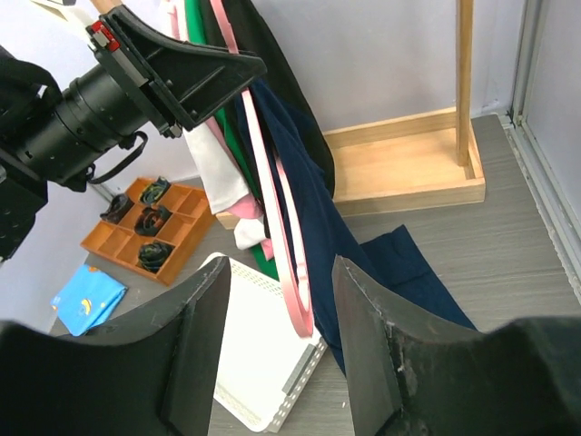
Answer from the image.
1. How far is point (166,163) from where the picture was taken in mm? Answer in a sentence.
I'd say 1054 millimeters.
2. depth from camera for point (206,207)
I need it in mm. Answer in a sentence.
The camera is 885 millimeters from point (206,207).
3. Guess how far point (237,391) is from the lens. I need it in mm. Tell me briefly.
About 614 millimeters from the camera.
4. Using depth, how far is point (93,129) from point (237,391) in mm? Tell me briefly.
Somewhere around 499 millimeters.
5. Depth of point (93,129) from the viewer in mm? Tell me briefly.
Estimated at 281 millimeters.
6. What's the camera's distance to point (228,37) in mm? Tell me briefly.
Close to 375 millimeters.
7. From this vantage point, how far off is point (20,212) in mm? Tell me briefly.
Depth: 286 millimeters.
